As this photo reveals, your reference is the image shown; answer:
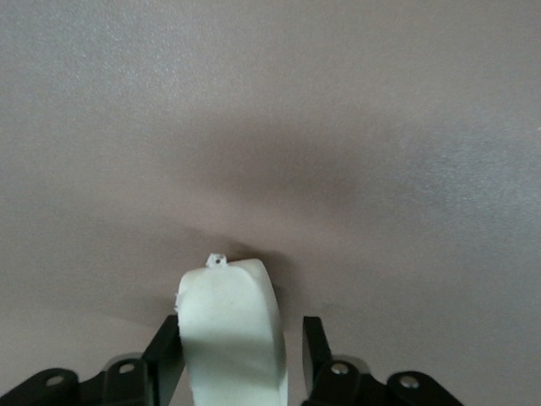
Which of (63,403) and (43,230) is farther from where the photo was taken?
(43,230)

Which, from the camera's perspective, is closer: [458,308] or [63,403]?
[63,403]

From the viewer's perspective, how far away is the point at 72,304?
0.542 feet

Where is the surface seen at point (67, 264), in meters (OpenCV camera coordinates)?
(-0.088, 0.027, 0.161)

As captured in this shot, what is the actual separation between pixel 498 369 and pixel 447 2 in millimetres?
164

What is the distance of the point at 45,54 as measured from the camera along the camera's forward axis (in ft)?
0.47

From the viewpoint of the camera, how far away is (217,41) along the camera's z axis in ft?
0.47

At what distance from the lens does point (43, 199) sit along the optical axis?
0.15 metres

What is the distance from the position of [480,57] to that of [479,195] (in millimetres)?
55

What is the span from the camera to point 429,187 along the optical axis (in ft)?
0.51

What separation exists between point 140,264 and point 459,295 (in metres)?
0.14

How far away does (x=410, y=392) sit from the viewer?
0.335 feet

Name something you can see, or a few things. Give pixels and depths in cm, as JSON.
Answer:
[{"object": "bun", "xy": [232, 345], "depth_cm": 13.1}]

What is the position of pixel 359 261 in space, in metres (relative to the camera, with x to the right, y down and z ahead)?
(0.039, 0.026, 0.164)

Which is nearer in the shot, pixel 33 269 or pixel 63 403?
pixel 63 403

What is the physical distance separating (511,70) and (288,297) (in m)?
0.13

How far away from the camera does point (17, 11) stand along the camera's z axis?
138 millimetres

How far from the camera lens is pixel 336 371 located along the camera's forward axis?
0.372 ft
